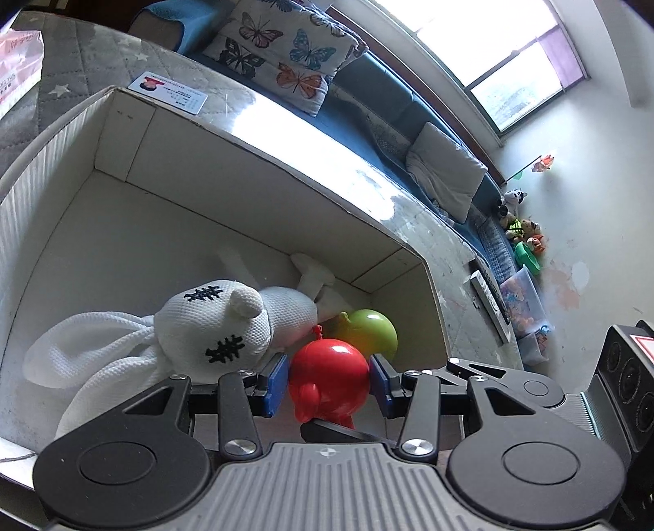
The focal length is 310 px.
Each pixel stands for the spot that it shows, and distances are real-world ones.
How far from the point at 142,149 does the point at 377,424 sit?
0.262m

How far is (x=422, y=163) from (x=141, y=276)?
1.859 meters

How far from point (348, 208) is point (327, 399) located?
0.135m

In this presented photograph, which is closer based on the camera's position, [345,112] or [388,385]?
[388,385]

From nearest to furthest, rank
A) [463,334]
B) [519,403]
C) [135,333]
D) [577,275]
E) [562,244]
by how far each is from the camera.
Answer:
[519,403], [135,333], [463,334], [577,275], [562,244]

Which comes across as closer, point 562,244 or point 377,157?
point 377,157

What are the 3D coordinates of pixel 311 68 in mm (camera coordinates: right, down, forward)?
(-84, -989, 1111)

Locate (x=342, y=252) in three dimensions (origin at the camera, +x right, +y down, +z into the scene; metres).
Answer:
(0.010, -0.029, 0.247)

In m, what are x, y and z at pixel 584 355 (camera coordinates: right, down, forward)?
(1.668, 0.445, 1.433)

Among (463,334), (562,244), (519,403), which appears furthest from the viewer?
(562,244)

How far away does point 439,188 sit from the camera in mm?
1747

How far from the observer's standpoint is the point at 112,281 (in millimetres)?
139

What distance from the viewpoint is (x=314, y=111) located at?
3.975 ft

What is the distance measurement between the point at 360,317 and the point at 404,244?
8.4cm

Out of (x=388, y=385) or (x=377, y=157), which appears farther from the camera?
(x=377, y=157)

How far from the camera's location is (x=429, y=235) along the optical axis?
49.7 centimetres

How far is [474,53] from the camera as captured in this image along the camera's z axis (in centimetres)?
180.7

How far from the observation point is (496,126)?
2.353m

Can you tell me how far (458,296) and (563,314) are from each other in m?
1.847

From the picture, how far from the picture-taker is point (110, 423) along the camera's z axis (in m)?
0.058

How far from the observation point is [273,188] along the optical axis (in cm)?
19.0

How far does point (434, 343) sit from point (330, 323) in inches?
3.37

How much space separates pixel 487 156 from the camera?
88.95 inches
